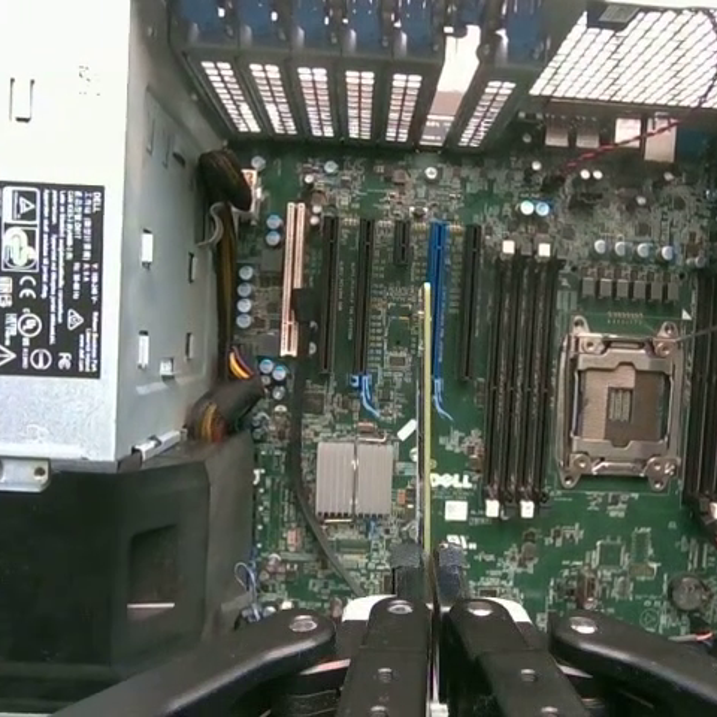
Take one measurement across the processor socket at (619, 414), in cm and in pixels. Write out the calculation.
Actual span ≈ 8.3 cm
Opposite edges: (616, 475), (623, 336)
Span in the image = √((623 − 616)² + (475 − 336)²) = 139 px
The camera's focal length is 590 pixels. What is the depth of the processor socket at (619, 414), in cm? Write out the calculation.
Depth = focal length × actual span ÷ span in the image = 590 × 8.3 ÷ 139 = 35.2 cm
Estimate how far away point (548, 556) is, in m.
0.357
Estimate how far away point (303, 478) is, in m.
0.349
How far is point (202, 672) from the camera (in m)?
0.085
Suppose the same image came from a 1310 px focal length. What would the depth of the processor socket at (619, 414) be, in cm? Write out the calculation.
Depth = focal length × actual span ÷ span in the image = 1310 × 8.3 ÷ 139 = 78.2 cm
